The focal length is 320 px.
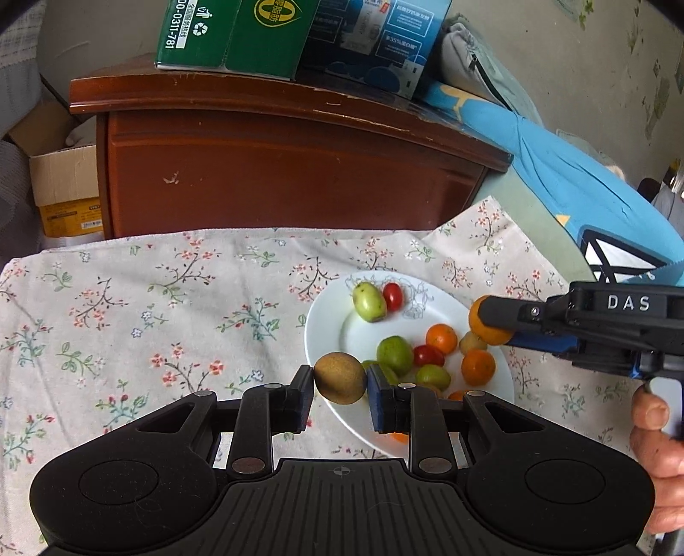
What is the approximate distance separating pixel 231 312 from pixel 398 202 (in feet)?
0.76

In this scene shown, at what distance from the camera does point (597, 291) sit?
108 mm

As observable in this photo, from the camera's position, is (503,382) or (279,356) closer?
(279,356)

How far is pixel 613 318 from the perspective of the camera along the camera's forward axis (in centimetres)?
10.0

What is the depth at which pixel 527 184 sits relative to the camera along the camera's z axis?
13.53 inches

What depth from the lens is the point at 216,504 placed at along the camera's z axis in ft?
0.15

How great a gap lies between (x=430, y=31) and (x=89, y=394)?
0.61 m

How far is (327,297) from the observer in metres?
0.28

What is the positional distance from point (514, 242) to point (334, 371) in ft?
1.08

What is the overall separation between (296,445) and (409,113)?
293 mm

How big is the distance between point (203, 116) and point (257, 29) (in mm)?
83

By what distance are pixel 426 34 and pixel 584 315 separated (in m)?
0.49

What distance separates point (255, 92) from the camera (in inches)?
7.91

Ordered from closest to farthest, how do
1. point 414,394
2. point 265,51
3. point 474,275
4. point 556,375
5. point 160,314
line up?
point 414,394 < point 265,51 < point 160,314 < point 556,375 < point 474,275

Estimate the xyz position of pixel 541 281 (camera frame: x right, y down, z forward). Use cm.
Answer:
(23.4, -1.7, 32.5)

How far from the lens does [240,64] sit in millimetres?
184

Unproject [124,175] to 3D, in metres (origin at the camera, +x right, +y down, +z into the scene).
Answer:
(-0.189, -0.103, 0.214)

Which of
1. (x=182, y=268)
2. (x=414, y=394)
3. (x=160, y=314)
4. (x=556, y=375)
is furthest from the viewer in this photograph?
(x=556, y=375)

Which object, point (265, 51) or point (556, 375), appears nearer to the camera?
point (265, 51)

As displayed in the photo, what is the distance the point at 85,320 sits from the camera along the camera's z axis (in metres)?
0.19

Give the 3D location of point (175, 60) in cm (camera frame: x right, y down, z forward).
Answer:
(-12.3, -17.3, 16.3)

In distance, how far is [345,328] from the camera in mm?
266

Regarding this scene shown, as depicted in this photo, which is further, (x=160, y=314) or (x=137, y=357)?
(x=160, y=314)
